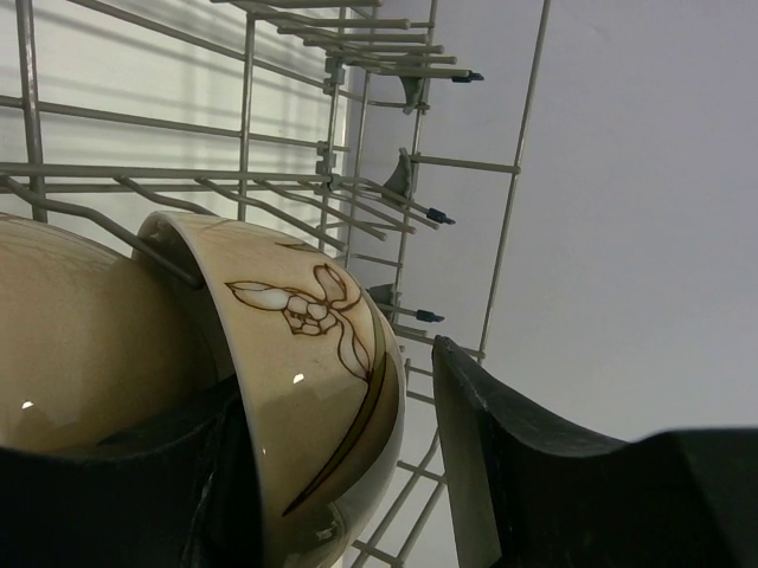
lateral move to align with the glossy cream bowl at pixel column 308, row 379: 0.4 inches to the left
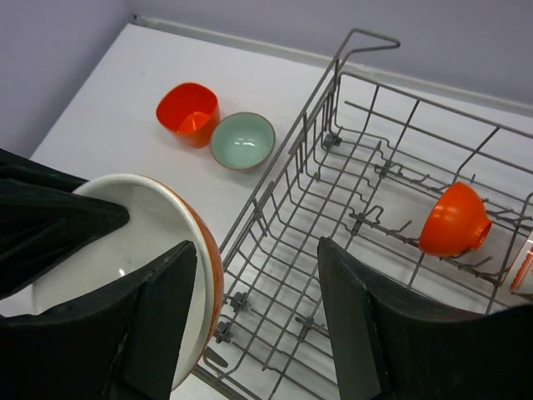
lateral move to align with the orange bowl at pixel column 454, row 218: 9.6 inches to the right
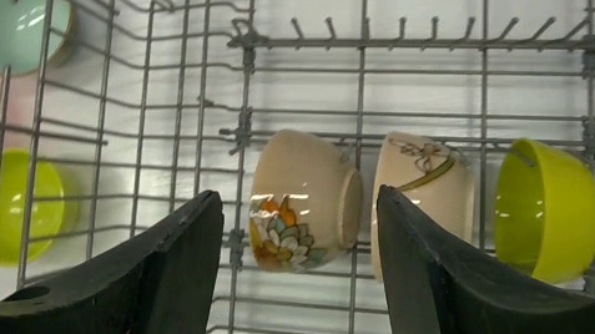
lateral move to align with the cream floral bowl at pixel column 290, row 191: 0.5 inches to the left
